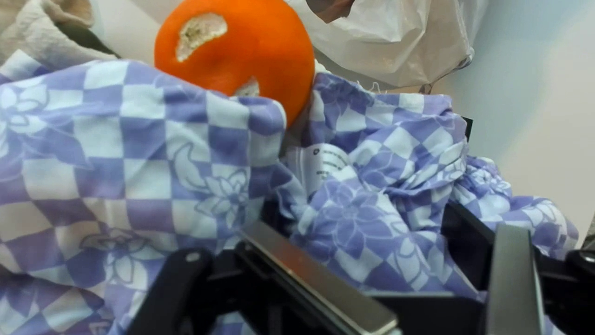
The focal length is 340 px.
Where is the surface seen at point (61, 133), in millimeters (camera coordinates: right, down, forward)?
(-82, -12, 117)

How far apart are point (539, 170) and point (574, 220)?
7.0 centimetres

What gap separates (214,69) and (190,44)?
0.014 metres

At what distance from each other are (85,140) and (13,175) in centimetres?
2.4

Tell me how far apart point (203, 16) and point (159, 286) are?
0.111 meters

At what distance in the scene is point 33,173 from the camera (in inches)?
4.47

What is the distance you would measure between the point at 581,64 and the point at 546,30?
0.177ft

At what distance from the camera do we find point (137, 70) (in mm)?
129

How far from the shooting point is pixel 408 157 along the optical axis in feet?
0.571

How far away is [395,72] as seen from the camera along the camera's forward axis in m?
0.284

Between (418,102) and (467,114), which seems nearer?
(418,102)

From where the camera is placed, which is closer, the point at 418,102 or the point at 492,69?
the point at 418,102

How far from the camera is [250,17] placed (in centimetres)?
14.4

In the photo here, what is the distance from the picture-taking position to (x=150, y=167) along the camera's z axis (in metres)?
0.120

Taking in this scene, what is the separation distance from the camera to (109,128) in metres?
0.119

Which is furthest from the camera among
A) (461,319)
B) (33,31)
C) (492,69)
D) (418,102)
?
(492,69)

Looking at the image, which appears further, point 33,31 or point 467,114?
point 467,114

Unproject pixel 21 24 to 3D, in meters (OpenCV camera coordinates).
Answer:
(-0.120, -0.062, 0.148)

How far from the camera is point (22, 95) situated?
0.408ft

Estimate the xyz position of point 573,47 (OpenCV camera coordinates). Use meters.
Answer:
(0.298, -0.132, 0.371)

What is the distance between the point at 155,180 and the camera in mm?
121

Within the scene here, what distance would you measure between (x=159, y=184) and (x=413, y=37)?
224 mm

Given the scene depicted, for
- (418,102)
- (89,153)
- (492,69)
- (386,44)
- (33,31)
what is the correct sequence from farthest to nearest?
(492,69) > (386,44) > (418,102) > (33,31) > (89,153)
